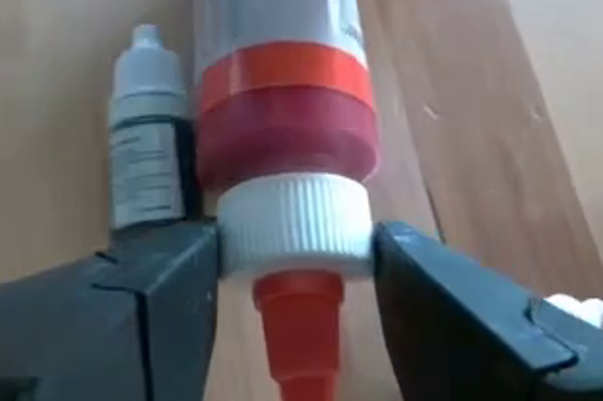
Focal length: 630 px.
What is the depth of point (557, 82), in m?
0.175
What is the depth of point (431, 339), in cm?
8.1
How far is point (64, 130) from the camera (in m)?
0.134
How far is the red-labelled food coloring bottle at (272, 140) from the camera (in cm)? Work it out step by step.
True span ≈ 3.0 cm
Opposite edges: (198, 140), (377, 140)
Span in pixels = 377 - 198 = 179 px
Depth = focal length × true span / span in pixels = 630 × 3.0 / 179 = 10.6 cm
